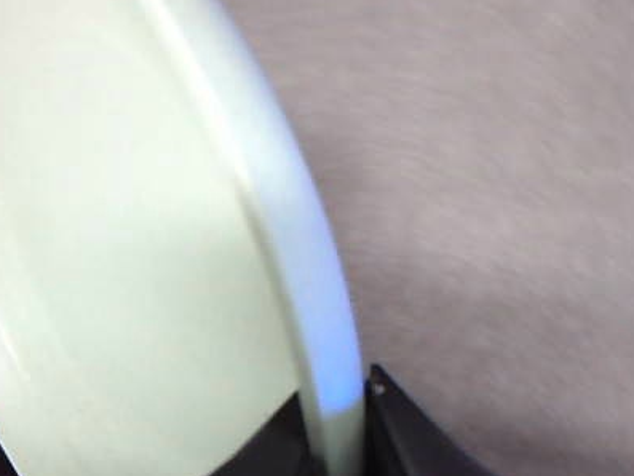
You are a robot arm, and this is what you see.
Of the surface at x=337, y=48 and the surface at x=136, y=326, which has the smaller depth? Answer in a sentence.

Measured from the camera, the closer of the surface at x=337, y=48 and the surface at x=136, y=326 is the surface at x=136, y=326.

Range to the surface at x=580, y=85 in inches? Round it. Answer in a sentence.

The distance from the camera to the surface at x=580, y=85 is 12 inches.

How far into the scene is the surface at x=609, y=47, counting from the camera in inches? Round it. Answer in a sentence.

The distance from the camera to the surface at x=609, y=47 is 12 inches.

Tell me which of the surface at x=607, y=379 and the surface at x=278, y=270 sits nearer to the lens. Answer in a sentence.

In the depth comparison of the surface at x=607, y=379 and the surface at x=278, y=270, the closer one is the surface at x=278, y=270.

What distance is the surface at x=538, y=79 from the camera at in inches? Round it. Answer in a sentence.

The distance between the lens and the surface at x=538, y=79 is 12 inches.

